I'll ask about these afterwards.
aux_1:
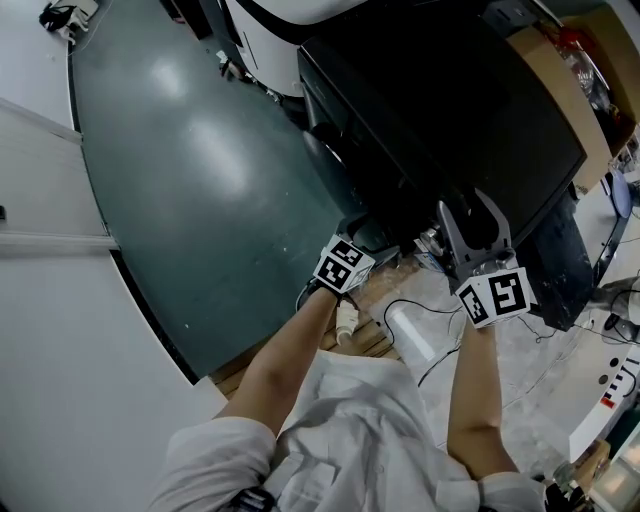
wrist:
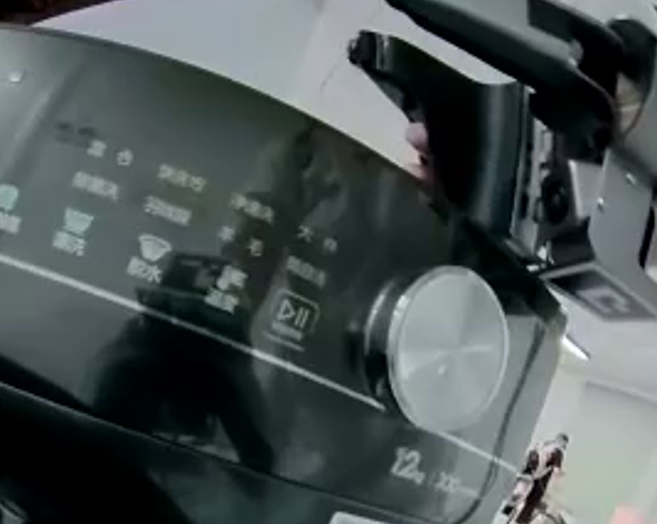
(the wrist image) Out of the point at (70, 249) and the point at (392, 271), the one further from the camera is the point at (392, 271).
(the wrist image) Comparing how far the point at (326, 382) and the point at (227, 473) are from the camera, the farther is the point at (326, 382).
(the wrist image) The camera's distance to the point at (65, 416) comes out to 97 millimetres.
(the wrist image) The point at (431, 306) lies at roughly 148 millimetres from the camera.
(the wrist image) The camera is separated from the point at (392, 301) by 149 millimetres.
